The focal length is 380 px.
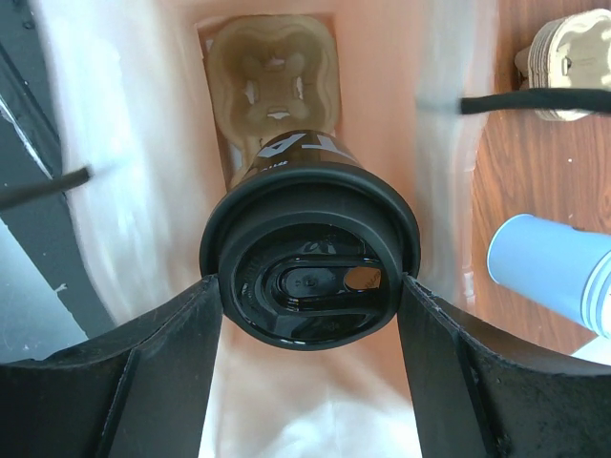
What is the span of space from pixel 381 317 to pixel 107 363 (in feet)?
0.341

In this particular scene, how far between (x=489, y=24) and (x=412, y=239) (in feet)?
1.317

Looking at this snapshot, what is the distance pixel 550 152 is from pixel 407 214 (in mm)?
478

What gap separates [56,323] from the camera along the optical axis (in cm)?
34.4

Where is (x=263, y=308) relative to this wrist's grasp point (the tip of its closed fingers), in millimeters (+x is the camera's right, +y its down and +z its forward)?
(-18, 11, 0)

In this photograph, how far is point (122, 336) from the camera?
0.083 meters

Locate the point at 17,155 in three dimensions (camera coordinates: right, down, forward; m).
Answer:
(-0.240, -0.065, 0.301)

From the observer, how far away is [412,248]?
0.468 ft

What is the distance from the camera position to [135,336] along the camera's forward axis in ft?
0.273

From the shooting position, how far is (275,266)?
13.9 centimetres

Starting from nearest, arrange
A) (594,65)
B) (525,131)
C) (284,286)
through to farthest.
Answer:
(284,286) < (594,65) < (525,131)

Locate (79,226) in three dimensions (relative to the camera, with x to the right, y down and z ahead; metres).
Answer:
(-0.206, -0.007, 0.328)

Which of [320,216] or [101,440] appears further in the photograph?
[320,216]

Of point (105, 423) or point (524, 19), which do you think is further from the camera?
point (524, 19)

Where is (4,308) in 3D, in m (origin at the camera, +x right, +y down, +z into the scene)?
(-0.272, 0.065, 0.327)

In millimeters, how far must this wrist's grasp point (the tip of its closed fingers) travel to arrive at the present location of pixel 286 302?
13

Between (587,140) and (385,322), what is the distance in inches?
21.51

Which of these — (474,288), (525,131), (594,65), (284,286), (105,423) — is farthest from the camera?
(474,288)

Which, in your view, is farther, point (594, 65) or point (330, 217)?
point (594, 65)

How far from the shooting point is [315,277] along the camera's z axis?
0.474 feet

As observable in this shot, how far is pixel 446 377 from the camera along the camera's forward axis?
0.283 feet

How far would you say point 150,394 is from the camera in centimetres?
7.5

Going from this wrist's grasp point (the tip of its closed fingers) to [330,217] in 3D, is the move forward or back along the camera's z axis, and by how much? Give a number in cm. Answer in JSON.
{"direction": "back", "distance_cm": 2.4}

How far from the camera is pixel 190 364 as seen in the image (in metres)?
0.099

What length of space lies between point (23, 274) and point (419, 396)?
1.172ft

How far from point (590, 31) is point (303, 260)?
18.61 inches

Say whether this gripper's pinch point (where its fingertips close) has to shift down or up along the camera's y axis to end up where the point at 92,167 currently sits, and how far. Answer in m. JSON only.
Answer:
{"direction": "up", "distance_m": 0.075}
